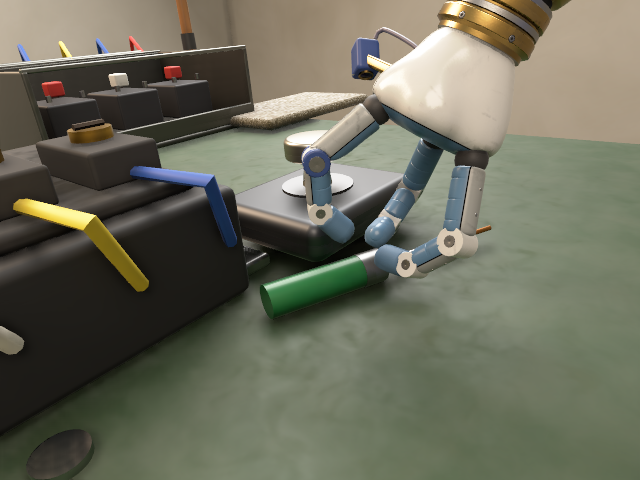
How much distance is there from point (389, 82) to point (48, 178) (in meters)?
0.21

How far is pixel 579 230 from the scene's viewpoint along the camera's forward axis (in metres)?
0.43

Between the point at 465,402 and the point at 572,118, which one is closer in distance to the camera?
the point at 465,402

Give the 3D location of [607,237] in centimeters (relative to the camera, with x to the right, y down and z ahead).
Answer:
(25.7, -0.2, 41.0)

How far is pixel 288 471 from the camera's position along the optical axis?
218mm

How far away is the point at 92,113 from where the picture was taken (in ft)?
2.80

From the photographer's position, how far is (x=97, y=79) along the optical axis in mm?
1081

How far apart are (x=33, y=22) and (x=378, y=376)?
252.9cm

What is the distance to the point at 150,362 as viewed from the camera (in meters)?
0.30

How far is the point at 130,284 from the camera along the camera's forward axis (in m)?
0.28

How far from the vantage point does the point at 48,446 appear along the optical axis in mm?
236

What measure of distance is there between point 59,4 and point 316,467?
2.62 meters

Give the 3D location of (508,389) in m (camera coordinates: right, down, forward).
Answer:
(0.104, 0.083, 0.254)

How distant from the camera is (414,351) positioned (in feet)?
0.95

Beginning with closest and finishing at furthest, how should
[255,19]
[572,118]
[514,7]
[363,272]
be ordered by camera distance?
[514,7] → [363,272] → [572,118] → [255,19]

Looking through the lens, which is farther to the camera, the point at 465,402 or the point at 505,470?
the point at 465,402

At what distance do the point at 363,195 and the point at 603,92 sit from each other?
71.46 inches

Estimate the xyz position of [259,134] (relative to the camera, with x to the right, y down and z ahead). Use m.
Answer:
(-0.123, -0.215, 0.935)

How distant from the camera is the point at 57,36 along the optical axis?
2.20 m

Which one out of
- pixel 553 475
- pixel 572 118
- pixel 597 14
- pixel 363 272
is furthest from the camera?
pixel 572 118

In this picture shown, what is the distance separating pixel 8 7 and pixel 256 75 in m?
1.33

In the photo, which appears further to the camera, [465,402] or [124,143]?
[124,143]

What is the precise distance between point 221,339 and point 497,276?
0.714 feet
